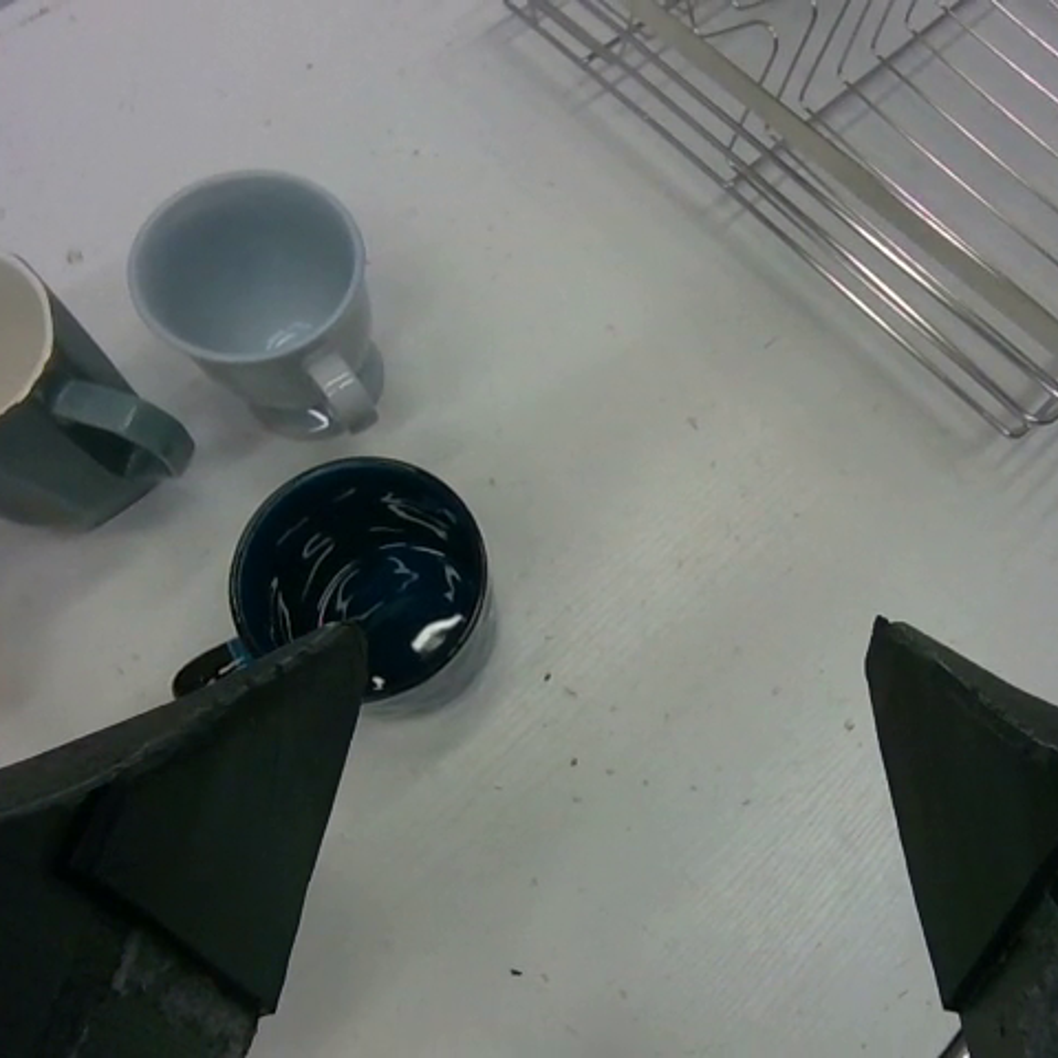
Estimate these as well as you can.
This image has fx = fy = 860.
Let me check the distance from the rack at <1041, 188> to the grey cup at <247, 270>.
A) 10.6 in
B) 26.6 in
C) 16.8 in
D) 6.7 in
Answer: C
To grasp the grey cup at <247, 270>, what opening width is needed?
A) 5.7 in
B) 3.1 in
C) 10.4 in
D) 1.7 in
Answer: B
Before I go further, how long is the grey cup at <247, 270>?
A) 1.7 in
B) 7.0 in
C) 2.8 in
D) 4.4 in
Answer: D
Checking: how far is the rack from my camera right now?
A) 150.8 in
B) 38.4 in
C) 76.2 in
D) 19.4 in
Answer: D
